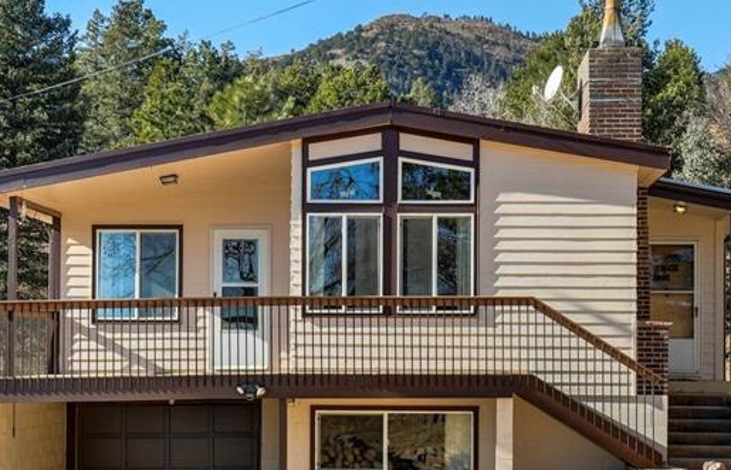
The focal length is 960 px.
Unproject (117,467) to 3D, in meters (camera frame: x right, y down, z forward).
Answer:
(-3.61, 3.39, 13.75)

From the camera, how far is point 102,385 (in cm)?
1089

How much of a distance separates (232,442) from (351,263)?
12.1ft

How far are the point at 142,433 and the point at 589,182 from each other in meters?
7.24

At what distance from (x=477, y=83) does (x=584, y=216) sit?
32.8 meters

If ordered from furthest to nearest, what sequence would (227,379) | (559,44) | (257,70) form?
(257,70)
(559,44)
(227,379)

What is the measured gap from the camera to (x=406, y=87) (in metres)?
78.3

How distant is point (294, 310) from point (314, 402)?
1.16 metres

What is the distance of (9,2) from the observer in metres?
27.9

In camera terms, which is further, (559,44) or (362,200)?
(559,44)

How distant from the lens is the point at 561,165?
11909mm

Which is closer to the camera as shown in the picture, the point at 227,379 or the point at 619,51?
the point at 227,379

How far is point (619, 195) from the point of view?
11.8 meters

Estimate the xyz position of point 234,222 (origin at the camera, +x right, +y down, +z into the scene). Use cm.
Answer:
(-179, -16, 1327)

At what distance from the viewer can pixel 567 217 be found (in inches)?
466

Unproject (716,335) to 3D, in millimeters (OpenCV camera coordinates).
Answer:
(5200, 1493, 13966)

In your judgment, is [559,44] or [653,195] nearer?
[653,195]

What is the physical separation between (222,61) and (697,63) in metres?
16.6

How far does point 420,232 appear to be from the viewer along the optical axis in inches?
470

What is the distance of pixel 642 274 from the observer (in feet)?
40.0

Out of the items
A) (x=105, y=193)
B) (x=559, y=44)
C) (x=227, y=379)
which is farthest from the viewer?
(x=559, y=44)

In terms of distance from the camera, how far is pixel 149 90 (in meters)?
32.6

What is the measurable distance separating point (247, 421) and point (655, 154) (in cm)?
675
